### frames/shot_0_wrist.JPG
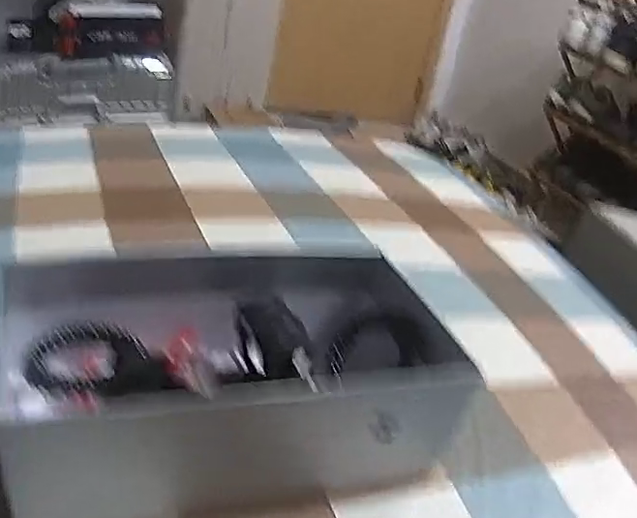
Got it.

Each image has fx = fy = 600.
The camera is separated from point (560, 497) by 268mm.
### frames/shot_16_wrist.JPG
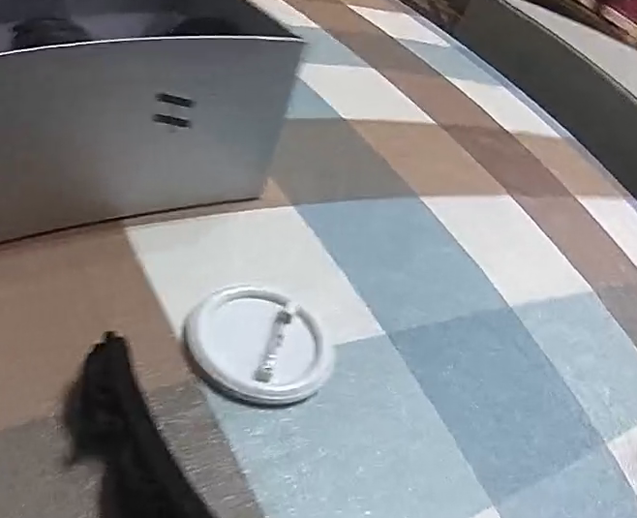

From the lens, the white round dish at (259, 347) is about 163mm away.
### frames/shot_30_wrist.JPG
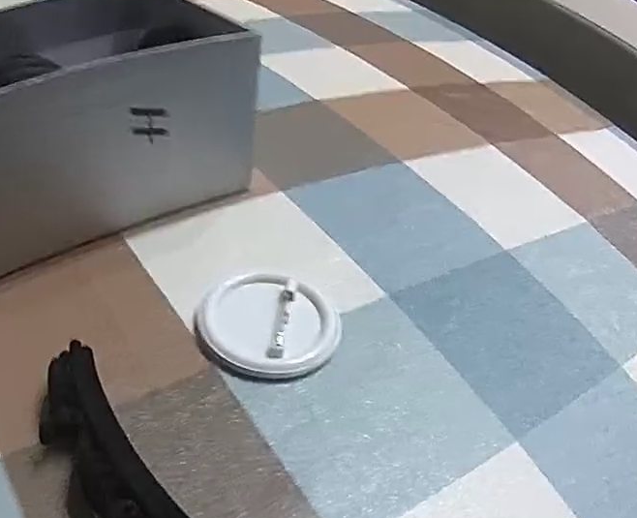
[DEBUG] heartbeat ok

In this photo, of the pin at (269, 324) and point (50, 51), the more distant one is point (50, 51).
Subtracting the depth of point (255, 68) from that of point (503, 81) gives 185mm.
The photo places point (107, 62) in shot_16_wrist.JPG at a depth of 149mm.
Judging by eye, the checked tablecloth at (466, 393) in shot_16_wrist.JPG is 180mm from the camera.
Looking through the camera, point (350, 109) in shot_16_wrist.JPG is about 304mm away.
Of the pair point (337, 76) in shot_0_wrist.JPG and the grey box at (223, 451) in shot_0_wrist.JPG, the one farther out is point (337, 76) in shot_0_wrist.JPG.
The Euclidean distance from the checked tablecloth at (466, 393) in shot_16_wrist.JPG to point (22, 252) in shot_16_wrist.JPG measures 144mm.
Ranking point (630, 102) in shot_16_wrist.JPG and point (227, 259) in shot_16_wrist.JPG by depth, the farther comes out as point (630, 102) in shot_16_wrist.JPG.
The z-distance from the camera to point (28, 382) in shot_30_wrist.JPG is 148mm.
